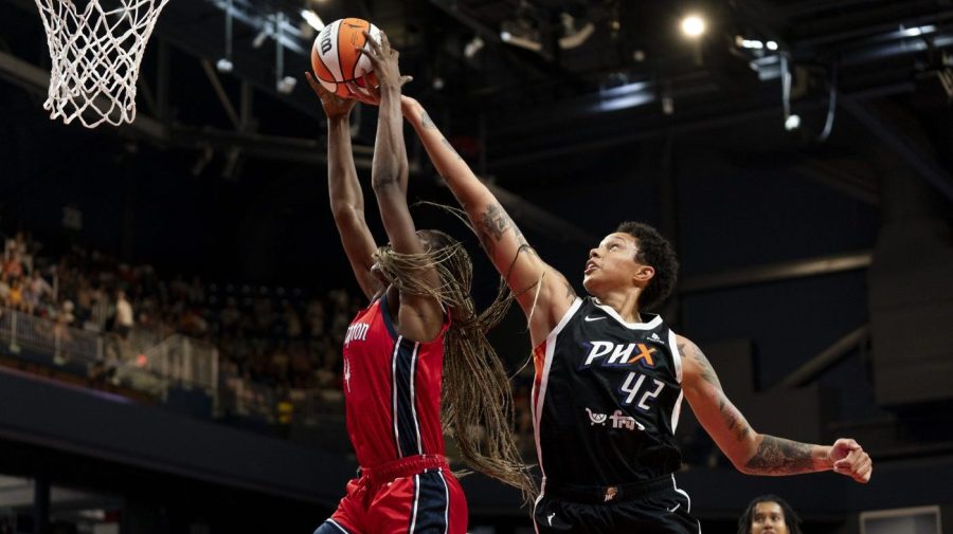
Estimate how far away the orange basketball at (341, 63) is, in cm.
551.6
